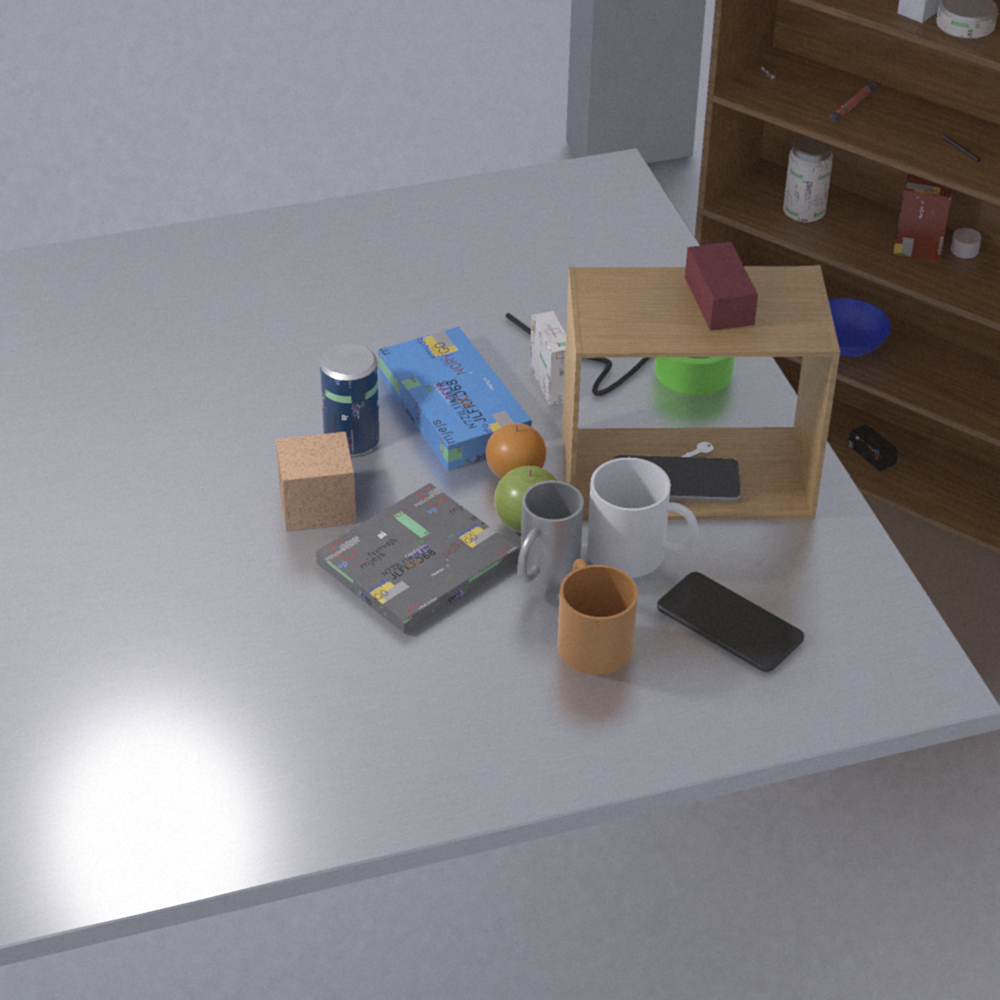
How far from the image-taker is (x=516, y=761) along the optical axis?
2.215m

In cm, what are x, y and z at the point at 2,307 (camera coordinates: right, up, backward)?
(-63.1, 24.4, -277.0)

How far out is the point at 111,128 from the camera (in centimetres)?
457.8

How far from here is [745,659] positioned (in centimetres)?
231.9

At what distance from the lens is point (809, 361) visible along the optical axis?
248.9 cm

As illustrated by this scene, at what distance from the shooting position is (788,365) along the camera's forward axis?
3.945 m

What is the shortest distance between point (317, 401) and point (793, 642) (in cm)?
67.2

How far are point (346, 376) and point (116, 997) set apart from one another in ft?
3.307

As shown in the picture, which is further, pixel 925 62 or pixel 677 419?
pixel 925 62

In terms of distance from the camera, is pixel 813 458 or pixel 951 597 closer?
pixel 813 458

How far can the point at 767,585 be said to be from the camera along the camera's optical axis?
94.91 inches

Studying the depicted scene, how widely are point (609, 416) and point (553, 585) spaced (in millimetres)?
306

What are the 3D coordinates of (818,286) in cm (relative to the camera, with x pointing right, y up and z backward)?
(35.3, 23.7, -241.9)

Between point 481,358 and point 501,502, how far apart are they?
272 millimetres

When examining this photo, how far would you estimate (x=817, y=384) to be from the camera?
243.8 centimetres

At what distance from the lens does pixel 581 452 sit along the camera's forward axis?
2.566 meters

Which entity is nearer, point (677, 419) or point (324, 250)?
point (677, 419)

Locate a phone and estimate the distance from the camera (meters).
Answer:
(731, 621), 2.356 meters
